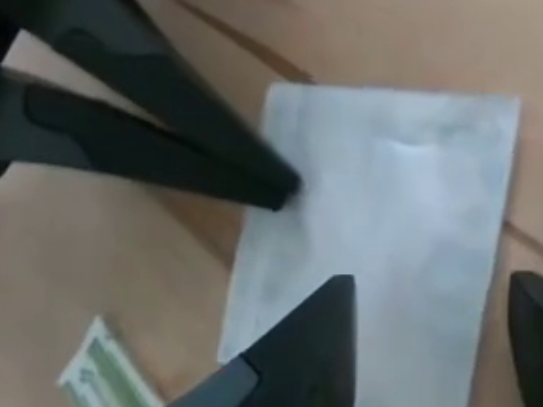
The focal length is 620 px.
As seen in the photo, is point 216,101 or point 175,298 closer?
point 216,101

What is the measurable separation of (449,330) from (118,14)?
8.0 cm

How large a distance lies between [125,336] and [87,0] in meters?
0.076

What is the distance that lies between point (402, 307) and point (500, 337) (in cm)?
1.9

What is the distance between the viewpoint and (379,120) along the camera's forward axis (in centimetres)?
11.8

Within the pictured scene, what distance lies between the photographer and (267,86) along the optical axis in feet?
0.441

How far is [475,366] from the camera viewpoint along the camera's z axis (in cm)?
10.2

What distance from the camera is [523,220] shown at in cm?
9.9

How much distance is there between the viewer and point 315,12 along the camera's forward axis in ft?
0.424

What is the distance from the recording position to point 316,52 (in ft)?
0.419

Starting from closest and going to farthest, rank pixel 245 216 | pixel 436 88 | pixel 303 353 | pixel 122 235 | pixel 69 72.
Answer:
pixel 303 353 → pixel 436 88 → pixel 245 216 → pixel 122 235 → pixel 69 72

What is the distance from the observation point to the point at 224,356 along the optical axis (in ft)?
0.440

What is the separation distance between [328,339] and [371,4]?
7.2 centimetres

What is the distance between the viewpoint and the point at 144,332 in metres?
0.148

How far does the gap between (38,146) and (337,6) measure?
2.45 inches

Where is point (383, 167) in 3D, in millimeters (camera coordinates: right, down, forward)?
(21, -7, 116)

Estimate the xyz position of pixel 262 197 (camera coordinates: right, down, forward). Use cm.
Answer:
(-0.1, -0.1, 12.4)

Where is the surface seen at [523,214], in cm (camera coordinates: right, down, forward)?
(4.3, 0.2, 9.9)

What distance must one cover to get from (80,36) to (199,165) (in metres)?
0.030

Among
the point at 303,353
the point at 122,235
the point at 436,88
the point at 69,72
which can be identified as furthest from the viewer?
the point at 69,72

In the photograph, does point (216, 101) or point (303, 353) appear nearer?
point (303, 353)

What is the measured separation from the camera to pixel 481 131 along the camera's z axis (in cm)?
10.5
